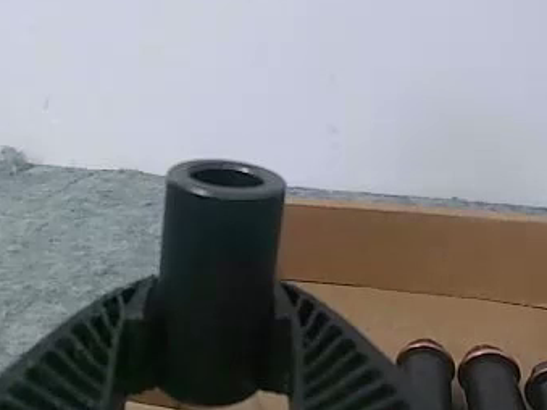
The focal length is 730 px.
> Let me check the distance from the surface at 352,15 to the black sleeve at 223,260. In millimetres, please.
351
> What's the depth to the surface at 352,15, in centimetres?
43.5
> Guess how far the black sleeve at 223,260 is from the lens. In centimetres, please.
11.2
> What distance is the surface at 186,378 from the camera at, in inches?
4.7
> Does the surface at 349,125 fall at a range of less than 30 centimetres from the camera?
nope
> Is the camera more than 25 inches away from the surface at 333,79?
nope
